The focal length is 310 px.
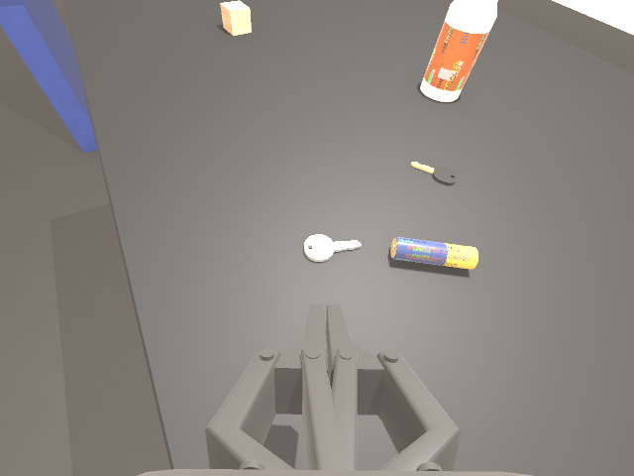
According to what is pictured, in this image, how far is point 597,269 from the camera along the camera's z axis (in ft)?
0.868

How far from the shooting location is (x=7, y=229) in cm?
116.0

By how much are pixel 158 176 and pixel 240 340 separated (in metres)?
0.177

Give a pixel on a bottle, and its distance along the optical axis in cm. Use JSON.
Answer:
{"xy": [458, 48], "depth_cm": 35.6}

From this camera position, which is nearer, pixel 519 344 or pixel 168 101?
pixel 519 344

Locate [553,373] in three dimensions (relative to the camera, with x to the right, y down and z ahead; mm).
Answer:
(161, 92, 208)

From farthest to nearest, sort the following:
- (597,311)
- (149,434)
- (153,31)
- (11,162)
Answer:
(11,162) → (149,434) → (153,31) → (597,311)

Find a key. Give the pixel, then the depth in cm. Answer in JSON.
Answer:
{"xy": [326, 247], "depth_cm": 24.8}

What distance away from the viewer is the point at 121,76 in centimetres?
37.5

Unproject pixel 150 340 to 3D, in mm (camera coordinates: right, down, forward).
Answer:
(-108, 66, 198)

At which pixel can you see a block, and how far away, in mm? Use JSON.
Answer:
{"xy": [236, 18], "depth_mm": 454}

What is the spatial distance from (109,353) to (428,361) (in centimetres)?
105.8

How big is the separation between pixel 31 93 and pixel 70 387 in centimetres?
167.9

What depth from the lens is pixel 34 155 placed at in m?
1.398

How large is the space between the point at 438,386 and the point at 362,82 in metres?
0.380

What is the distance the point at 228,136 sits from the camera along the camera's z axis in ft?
1.070

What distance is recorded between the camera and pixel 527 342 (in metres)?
0.220

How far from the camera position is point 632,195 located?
32.7cm

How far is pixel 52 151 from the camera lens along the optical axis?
142.4 centimetres

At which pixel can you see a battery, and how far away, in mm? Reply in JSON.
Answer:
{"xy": [434, 253], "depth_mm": 239}

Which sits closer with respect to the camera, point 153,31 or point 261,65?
point 261,65
